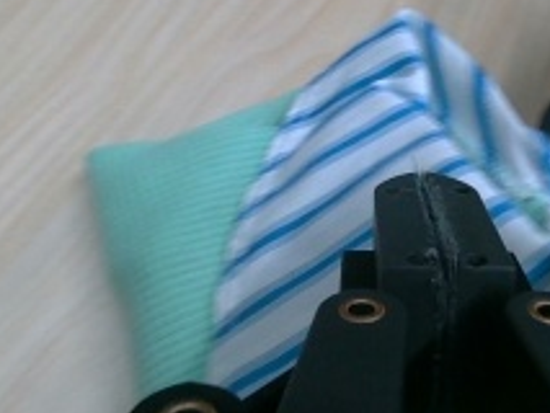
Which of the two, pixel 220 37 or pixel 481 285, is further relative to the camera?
pixel 220 37

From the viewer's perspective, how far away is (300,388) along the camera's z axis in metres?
0.06

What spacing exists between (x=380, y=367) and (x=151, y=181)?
0.13 m

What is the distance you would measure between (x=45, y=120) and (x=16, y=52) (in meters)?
0.03

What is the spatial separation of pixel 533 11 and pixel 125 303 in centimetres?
21.0

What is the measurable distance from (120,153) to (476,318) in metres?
0.14

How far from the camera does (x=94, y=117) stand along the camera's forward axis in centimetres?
19.9

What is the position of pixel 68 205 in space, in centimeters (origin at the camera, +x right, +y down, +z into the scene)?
(-6.1, -0.1, 18.2)

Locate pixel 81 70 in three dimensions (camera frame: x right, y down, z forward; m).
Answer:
(-0.067, -0.048, 0.209)

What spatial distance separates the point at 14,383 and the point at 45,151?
0.07 meters

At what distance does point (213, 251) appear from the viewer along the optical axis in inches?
6.57

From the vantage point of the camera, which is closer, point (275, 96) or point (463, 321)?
point (463, 321)

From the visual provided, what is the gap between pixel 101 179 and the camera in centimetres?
18.4

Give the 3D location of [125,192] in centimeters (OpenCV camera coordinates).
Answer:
(-4.4, -0.4, 18.0)

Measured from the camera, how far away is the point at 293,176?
0.17m

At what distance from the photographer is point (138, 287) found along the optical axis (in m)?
0.17

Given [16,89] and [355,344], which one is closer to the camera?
[355,344]

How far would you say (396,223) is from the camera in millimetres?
87

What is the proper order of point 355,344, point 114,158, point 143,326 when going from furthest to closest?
point 114,158 → point 143,326 → point 355,344

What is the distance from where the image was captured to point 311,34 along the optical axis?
0.736 ft

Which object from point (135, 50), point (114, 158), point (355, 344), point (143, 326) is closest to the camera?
point (355, 344)

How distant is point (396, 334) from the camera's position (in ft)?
0.22

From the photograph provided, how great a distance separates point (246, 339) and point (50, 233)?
0.07 metres
